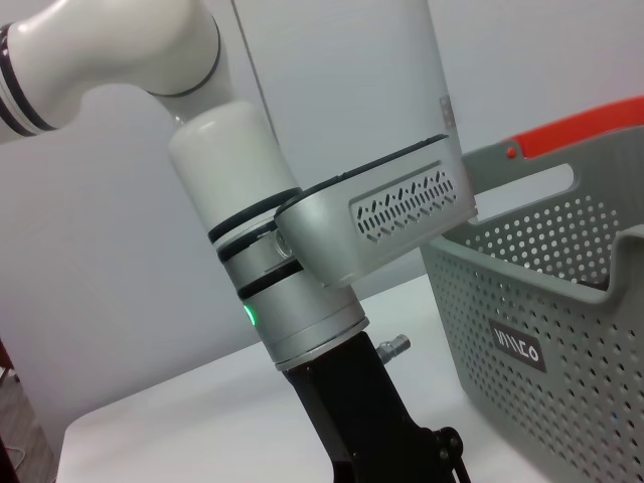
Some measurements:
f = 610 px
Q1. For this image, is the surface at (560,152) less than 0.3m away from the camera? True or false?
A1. false

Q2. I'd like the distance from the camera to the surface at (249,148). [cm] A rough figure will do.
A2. 37

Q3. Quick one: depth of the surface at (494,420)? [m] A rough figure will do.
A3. 0.47

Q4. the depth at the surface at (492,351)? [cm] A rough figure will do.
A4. 42

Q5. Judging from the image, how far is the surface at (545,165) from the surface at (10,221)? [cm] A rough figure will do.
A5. 64

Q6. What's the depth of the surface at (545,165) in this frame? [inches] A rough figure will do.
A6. 22

